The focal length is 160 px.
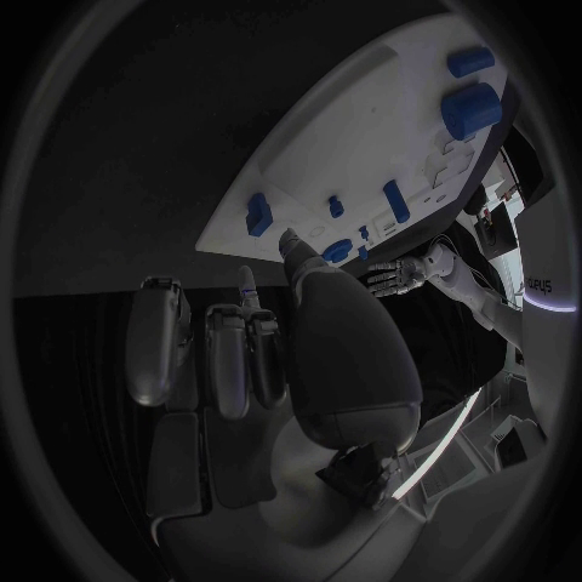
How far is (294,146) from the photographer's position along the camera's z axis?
0.087 m

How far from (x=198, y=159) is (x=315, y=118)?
0.081 metres

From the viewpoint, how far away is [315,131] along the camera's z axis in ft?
0.265

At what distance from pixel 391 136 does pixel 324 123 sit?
0.062 meters

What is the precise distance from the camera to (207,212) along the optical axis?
0.138m

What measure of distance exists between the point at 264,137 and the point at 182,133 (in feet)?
0.183

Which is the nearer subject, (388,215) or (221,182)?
(221,182)

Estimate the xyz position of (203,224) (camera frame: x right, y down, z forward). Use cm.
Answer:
(-8.5, -5.4, 14.8)

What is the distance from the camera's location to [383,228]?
0.902 ft

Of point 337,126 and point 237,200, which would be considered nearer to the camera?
point 337,126

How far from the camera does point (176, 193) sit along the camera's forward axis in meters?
0.105

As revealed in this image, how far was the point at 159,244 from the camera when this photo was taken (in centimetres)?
14.2

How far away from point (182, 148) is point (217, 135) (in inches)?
0.97

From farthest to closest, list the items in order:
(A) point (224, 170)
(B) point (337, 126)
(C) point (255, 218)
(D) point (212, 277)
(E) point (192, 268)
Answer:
(D) point (212, 277) → (E) point (192, 268) → (C) point (255, 218) → (A) point (224, 170) → (B) point (337, 126)

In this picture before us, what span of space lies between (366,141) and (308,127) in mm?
49

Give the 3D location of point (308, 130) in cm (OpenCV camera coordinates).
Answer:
(1.3, -7.7, 7.9)

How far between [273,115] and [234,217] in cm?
8.6

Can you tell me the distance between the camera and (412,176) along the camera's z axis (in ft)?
0.519

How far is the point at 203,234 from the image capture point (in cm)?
15.5

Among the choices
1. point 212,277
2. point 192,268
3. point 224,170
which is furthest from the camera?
point 212,277

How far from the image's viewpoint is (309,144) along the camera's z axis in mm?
89

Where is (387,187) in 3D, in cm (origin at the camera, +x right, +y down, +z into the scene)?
(10.8, -8.9, 14.2)
